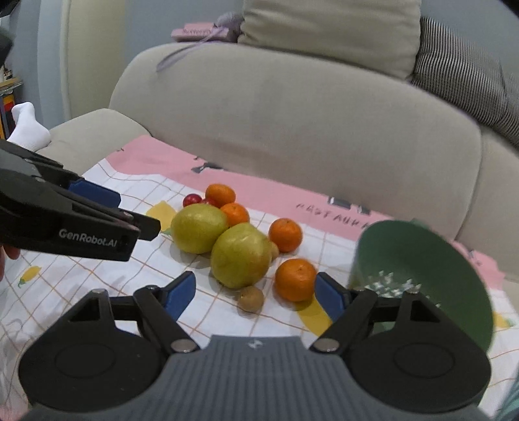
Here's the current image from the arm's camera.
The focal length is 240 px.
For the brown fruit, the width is 1.0 inches.
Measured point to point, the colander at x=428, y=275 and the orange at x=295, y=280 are 7.4 inches apart.
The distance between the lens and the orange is 9.4 inches.
